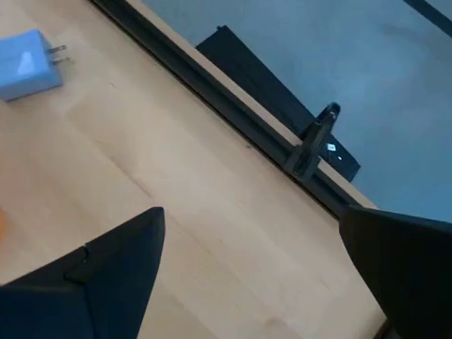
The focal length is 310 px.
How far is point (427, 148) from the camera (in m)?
1.219
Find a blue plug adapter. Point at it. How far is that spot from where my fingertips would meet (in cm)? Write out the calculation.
Where the fingertips would meet: pixel (256, 221), depth ≈ 10.9 cm
Blue plug adapter: pixel (16, 62), depth ≈ 26.4 cm
Forward = object depth − fingertip depth = 26.4 − 10.9 = 15.5 cm
Right of the fingertips ≈ -19.4 cm
Down from the fingertips ≈ -11.1 cm
Distance = √(forward² + right² + down²) = √(15.5² + (-19.4)² + (-11.1)²) = 27.2 cm
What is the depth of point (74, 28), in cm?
30.4
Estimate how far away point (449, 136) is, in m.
1.237
